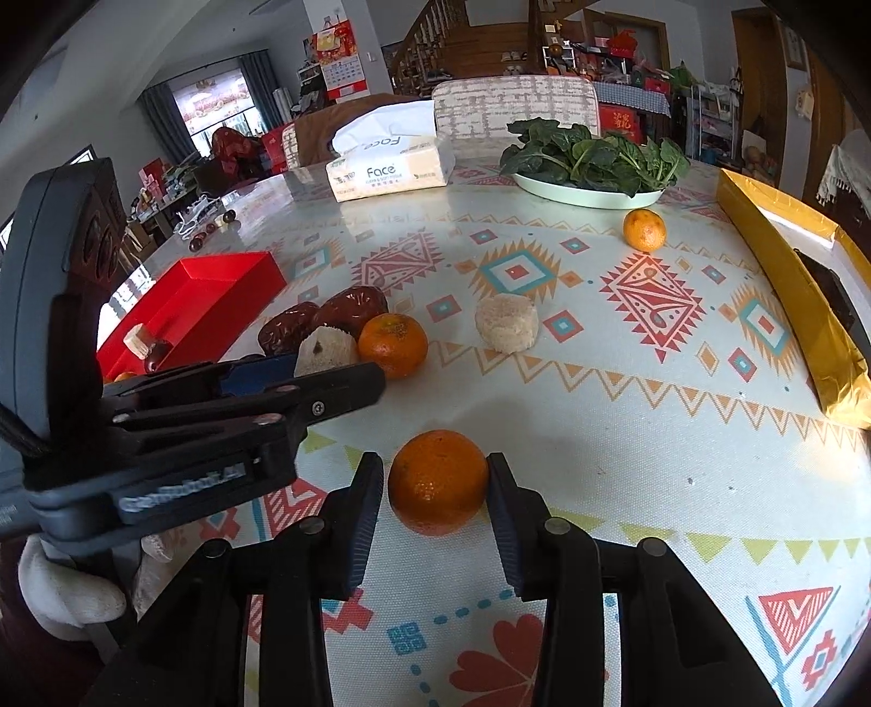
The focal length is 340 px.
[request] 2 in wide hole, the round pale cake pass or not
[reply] yes
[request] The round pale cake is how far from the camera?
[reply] roughly 6 in
